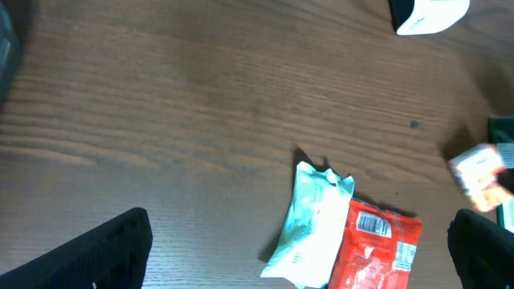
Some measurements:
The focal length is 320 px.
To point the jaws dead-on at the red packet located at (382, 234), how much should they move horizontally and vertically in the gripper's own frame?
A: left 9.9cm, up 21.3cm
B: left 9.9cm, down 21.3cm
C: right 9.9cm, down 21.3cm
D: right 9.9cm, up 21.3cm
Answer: C
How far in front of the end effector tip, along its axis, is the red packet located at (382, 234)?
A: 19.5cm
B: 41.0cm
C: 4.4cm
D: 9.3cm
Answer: A
